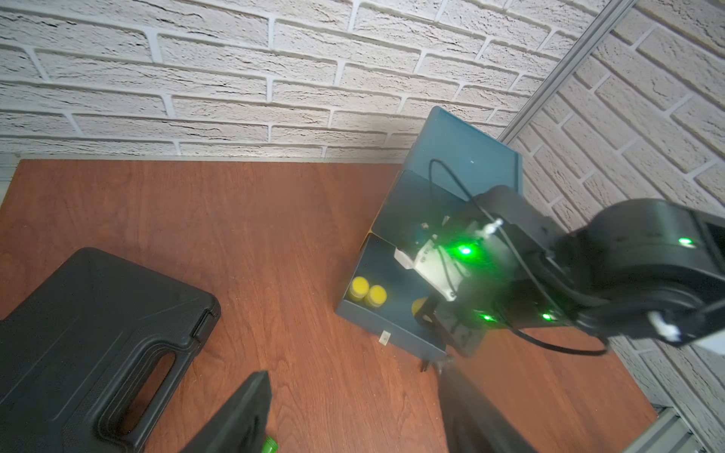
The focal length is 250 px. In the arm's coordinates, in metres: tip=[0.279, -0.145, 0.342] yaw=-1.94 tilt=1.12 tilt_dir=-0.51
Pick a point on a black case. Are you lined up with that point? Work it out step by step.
Black case: at (98, 333)
Going straight down, the gripper lands at: (288, 414)
Offset right in the picture ≈ -0.231 m
Offset up in the picture ≈ 0.068 m
Picture right, in the arm's axes = (cos(yaw), sin(yaw)) = (cos(-1.94), sin(-1.94)) = (-0.361, -0.933)
Picture up, in the arm's axes = (-sin(yaw), cos(yaw)) = (0.933, -0.361)
Move = offset right × picture right + offset up × picture up = -0.231 × (-0.361, -0.933) + 0.068 × (0.933, -0.361) = (0.147, 0.191) m
Goal = tip + move = (0.279, -0.145) + (0.147, 0.191) = (0.426, 0.046) m
Length of the move = √(0.147² + 0.191²) = 0.241 m
Lined up (within 0.02 m)? 0.241 ≥ 0.02, so no
